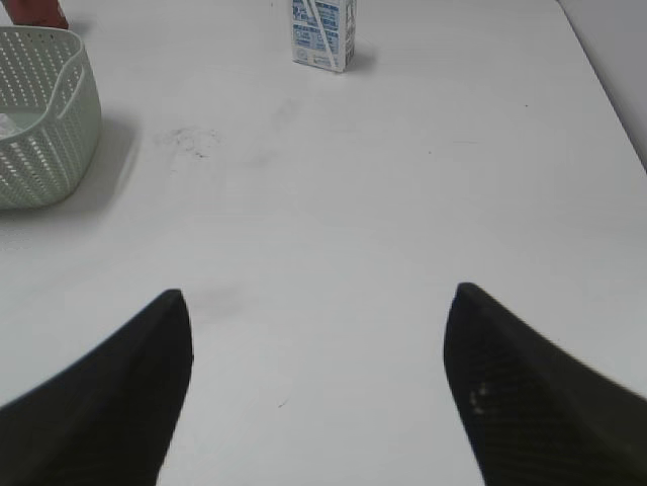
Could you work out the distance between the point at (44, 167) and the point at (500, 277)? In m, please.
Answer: The distance is about 0.374 m.
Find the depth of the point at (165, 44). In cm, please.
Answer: The point at (165, 44) sits about 61.3 cm away.
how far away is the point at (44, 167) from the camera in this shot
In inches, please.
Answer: The point at (44, 167) sits about 15.9 in away.
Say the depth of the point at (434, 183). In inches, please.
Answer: About 17.9 in from the camera.
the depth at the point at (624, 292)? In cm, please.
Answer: Roughly 37.9 cm from the viewpoint.
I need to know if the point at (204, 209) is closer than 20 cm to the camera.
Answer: no
